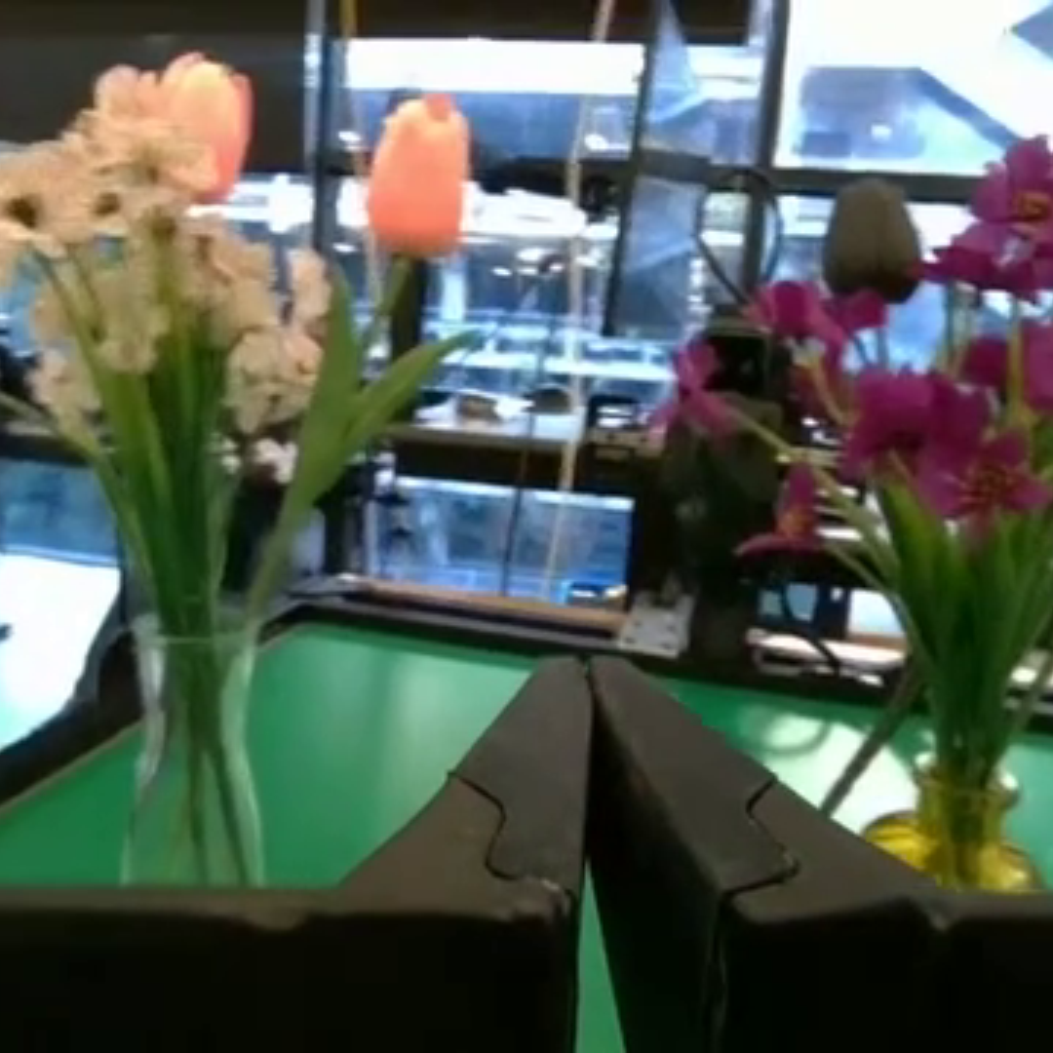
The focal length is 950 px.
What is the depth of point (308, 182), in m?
3.426
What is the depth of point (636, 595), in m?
0.922
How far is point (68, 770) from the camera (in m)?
0.534
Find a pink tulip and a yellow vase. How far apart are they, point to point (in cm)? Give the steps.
Pink tulip: pixel (416, 185), depth ≈ 30.1 cm
Yellow vase: pixel (943, 835), depth ≈ 30.9 cm
Offset in the image plane ≈ 27.1 cm
Depth offset = 30.9 - 30.1 = 0.8 cm
Distance = sqrt(offset in the image plane^2 + depth offset^2) = sqrt(27.1^2 + 0.8^2) = 27.1 cm
